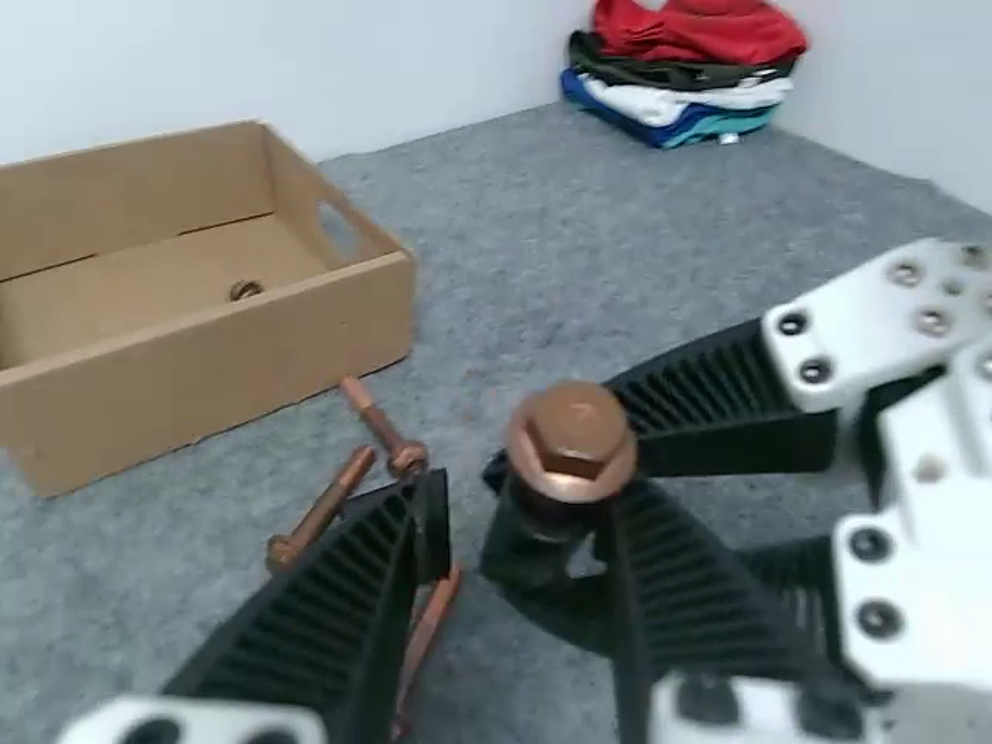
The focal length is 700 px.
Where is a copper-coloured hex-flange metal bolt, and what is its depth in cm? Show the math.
Location: (569, 437)
Endpoints: (515, 470), (626, 421)
Apparent size = sqrt((626 - 515)^2 + (470 - 421)^2) = 121 px
Physical size ≈ 2.0 cm
Distance from the camera = focal length * physical size / apparent size = 700 * 2.0 / 121 = 11.6 cm
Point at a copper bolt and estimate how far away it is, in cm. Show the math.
Location: (321, 515)
Endpoints: (267, 566), (374, 455)
Apparent size = sqrt((374 - 267)^2 + (566 - 455)^2) = 154 px
Physical size ≈ 6.4 cm
Distance from the camera = focal length * physical size / apparent size = 700 * 6.4 / 154 = 29.1 cm
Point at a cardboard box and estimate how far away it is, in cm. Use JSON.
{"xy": [132, 360], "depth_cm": 27.8}
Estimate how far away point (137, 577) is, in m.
0.272
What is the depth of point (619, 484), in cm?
11.3
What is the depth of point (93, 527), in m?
0.287
